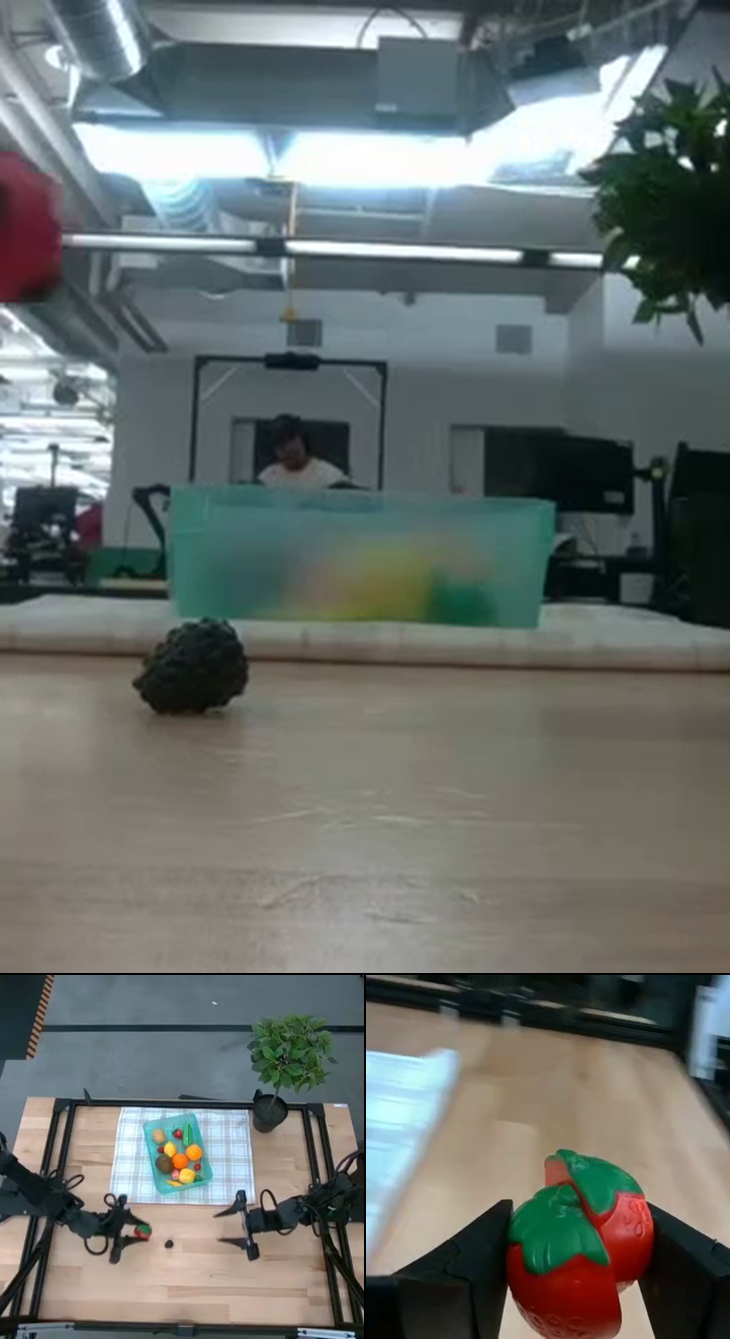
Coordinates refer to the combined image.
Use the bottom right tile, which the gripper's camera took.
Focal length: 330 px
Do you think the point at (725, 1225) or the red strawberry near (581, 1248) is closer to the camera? The red strawberry near (581, 1248)
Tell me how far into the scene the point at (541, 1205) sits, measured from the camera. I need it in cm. About 8.4 centimeters
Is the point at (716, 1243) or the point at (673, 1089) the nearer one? The point at (716, 1243)
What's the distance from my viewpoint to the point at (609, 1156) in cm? About 33.6 centimeters
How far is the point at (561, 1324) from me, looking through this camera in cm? About 7.3 centimeters
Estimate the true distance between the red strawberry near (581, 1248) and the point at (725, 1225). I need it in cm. About 26.3 centimeters
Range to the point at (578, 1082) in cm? About 45.3 centimeters
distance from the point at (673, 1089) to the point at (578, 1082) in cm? About 14.6 centimeters
